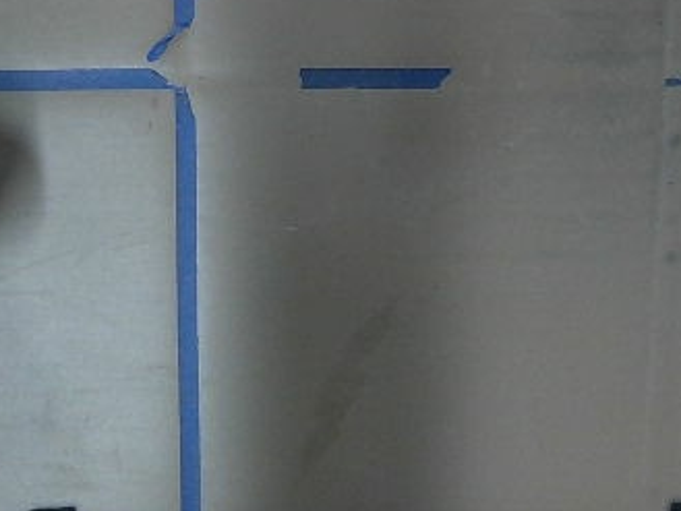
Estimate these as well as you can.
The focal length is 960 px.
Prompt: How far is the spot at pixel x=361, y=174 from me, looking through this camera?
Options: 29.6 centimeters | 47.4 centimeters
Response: 47.4 centimeters

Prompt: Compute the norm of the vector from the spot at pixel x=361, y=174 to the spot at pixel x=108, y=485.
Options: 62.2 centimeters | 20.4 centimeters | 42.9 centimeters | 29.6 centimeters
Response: 20.4 centimeters

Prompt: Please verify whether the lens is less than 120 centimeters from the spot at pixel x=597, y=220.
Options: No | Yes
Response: Yes

